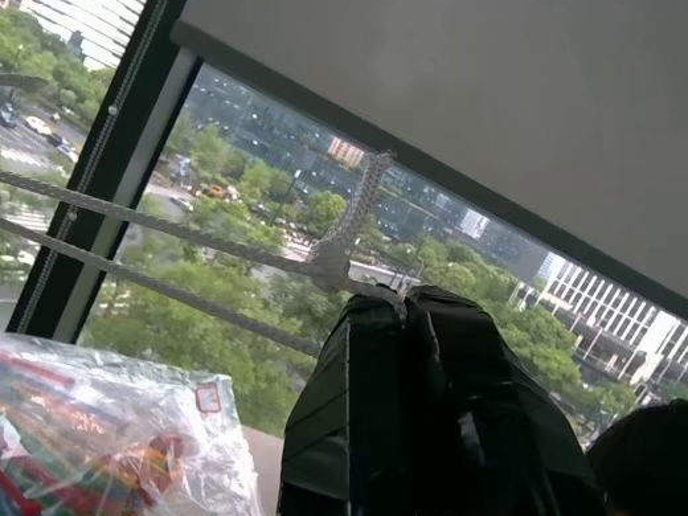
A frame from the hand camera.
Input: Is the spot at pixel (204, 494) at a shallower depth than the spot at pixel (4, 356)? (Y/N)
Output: Y
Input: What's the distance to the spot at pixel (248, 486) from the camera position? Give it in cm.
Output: 41.0
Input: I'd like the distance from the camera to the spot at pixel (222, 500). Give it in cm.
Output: 38.3
